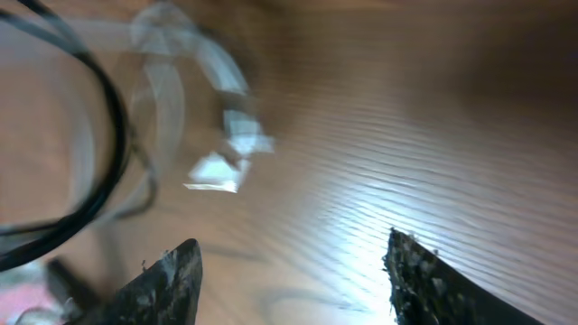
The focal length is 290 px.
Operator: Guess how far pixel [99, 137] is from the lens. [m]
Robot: About 0.358 meters from the camera.
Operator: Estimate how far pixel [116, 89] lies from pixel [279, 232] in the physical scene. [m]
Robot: Best guess: 0.248 meters.
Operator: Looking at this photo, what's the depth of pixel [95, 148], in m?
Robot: Close to 0.368 meters.
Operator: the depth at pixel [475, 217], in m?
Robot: Pixel [475, 217] sits about 0.146 meters away.
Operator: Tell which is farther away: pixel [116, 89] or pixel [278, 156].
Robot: Probably pixel [116, 89].
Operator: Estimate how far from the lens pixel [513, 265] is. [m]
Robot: The camera is 0.140 meters from pixel [513, 265].
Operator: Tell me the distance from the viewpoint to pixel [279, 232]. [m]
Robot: About 0.219 meters from the camera.
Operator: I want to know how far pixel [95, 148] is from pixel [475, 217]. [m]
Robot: Approximately 0.406 meters.
